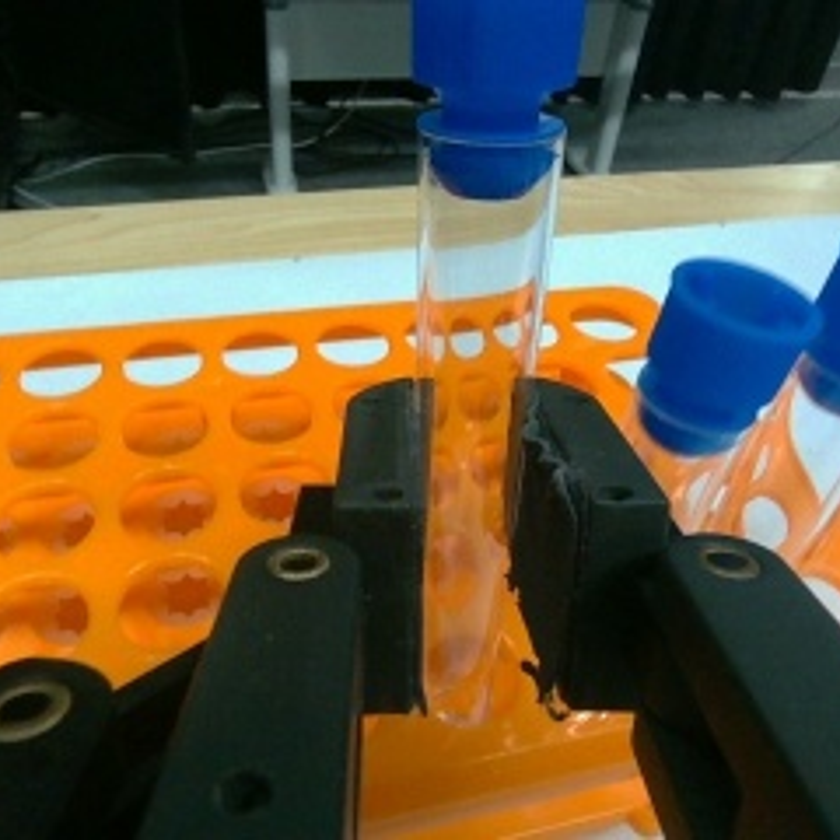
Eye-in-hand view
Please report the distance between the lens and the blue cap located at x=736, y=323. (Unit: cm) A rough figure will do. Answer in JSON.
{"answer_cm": 8}
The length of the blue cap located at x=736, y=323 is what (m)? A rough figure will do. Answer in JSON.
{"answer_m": 0.02}
